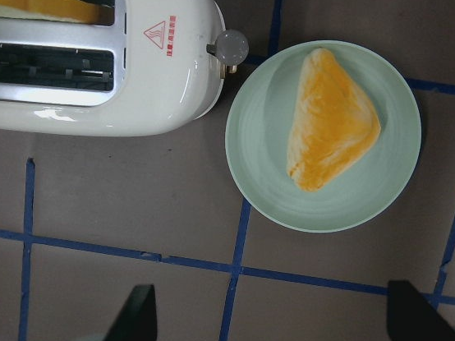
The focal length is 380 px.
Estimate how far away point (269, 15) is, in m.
0.39
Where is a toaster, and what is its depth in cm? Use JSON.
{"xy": [83, 46], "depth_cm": 25.1}
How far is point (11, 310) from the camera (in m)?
0.46
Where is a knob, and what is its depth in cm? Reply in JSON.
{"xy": [232, 44], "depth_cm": 26.0}
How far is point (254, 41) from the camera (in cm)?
39.6
